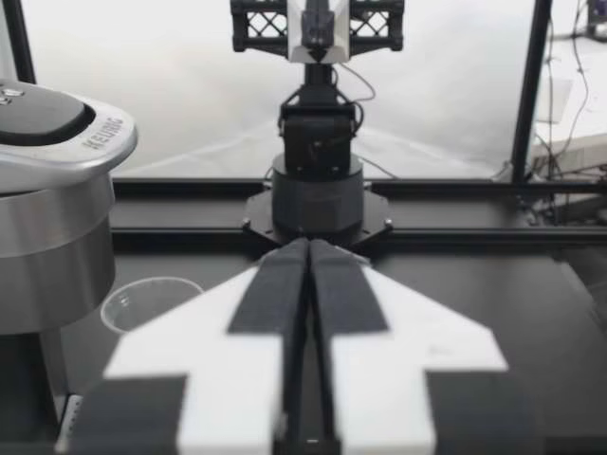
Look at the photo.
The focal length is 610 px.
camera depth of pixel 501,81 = 38.1 inches
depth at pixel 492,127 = 39.6 inches
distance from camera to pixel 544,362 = 23.1 inches
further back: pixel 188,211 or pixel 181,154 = pixel 181,154
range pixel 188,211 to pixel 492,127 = 20.3 inches
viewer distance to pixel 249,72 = 38.3 inches
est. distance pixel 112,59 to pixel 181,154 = 7.4 inches
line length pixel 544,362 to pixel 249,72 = 25.0 inches
